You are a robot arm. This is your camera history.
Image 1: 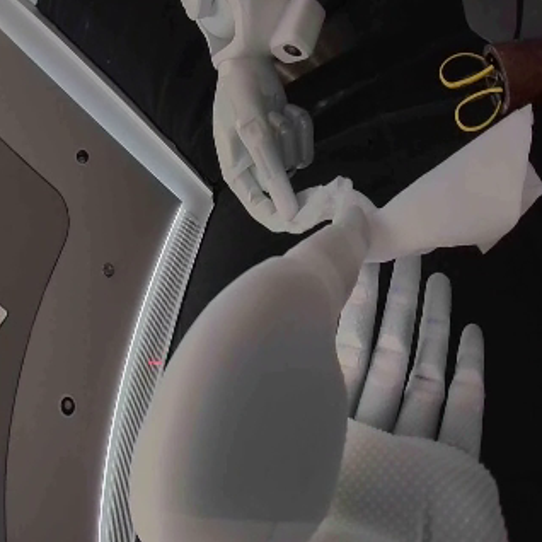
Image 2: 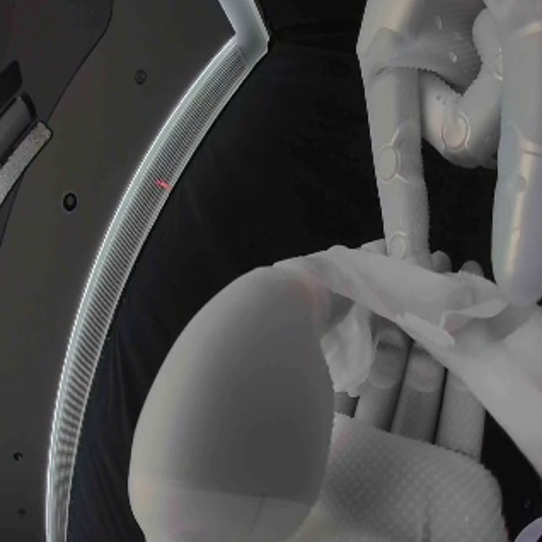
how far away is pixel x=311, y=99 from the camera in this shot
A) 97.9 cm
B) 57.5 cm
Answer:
A) 97.9 cm
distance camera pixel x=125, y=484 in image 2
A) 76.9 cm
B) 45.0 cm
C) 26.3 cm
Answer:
A) 76.9 cm
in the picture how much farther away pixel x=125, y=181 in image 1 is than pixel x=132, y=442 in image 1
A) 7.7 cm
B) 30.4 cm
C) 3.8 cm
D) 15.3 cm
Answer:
B) 30.4 cm
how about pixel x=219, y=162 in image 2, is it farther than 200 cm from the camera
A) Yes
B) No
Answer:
B) No
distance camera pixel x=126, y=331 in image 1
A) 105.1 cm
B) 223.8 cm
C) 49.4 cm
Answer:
A) 105.1 cm
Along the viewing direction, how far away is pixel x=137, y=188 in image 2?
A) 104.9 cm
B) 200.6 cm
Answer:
A) 104.9 cm
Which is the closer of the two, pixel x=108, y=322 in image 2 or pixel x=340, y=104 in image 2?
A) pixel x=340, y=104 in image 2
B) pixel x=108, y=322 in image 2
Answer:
A) pixel x=340, y=104 in image 2
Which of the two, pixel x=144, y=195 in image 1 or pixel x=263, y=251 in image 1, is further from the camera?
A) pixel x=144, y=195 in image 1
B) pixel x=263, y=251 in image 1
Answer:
A) pixel x=144, y=195 in image 1
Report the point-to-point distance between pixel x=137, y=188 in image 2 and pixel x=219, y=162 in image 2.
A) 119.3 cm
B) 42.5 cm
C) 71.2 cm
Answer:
B) 42.5 cm
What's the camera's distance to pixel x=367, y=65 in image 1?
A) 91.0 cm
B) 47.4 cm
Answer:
A) 91.0 cm
